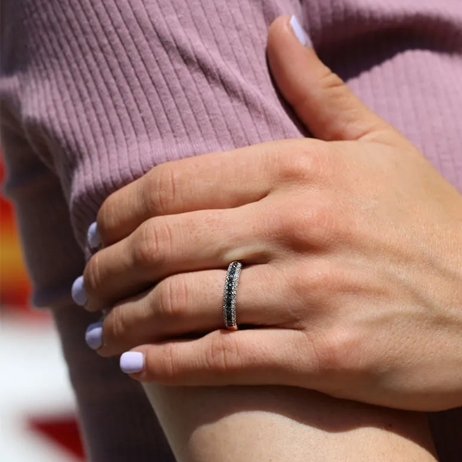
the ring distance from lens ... 33 centimetres
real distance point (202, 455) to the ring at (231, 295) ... 5 centimetres
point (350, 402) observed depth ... 34 centimetres
